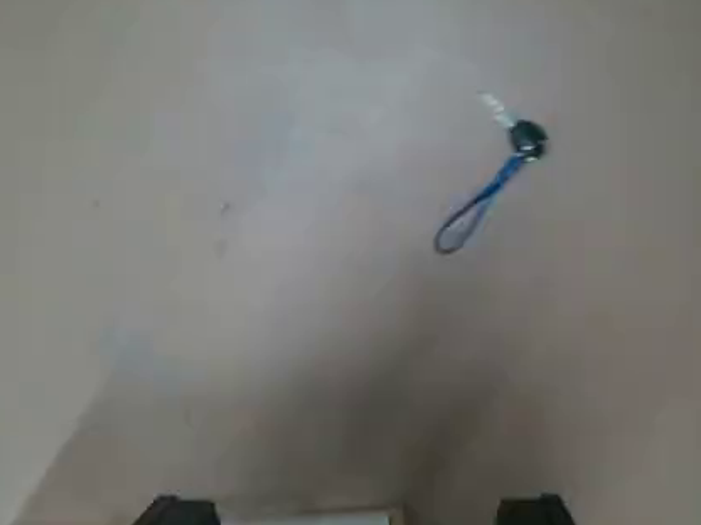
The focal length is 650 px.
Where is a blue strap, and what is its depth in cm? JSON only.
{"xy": [460, 224], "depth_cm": 53.4}
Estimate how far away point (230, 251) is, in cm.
52.8
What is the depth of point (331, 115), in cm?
51.2
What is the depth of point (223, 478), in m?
0.565
